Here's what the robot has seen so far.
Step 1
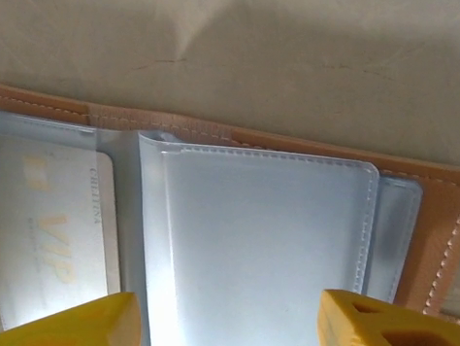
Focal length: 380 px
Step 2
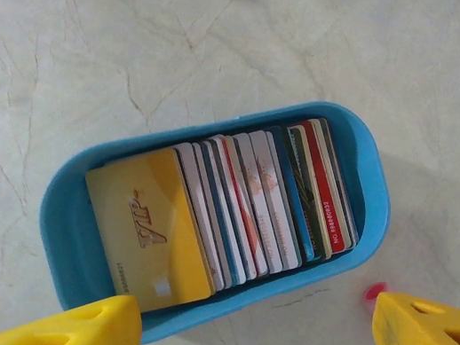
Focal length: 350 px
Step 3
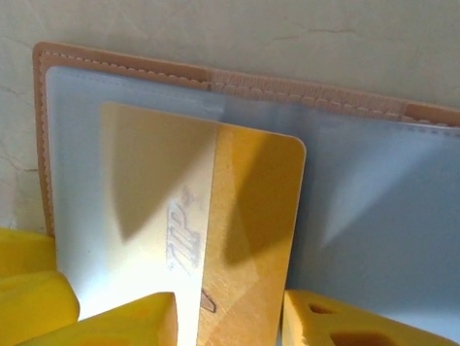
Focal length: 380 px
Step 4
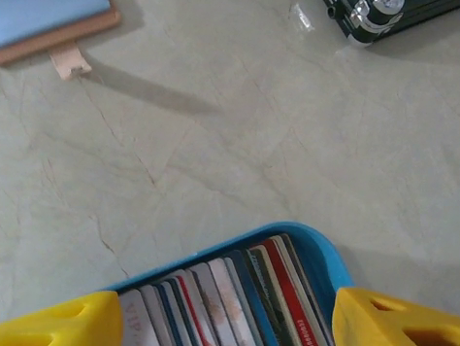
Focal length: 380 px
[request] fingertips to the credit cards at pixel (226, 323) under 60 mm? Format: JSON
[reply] {"value": false}
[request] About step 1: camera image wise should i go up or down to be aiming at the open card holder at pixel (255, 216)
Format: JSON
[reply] {"value": "up"}
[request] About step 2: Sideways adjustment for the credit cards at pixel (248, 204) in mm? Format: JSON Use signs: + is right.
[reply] {"right_mm": -4}
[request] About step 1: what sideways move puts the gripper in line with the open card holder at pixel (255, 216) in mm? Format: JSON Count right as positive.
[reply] {"right_mm": 7}
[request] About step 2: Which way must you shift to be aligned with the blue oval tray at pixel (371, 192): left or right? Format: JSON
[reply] {"value": "right"}
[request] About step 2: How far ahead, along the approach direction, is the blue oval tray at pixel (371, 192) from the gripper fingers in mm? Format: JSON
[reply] {"value_mm": 131}
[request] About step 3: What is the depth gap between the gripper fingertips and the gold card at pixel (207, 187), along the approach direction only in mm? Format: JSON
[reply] {"value_mm": 10}
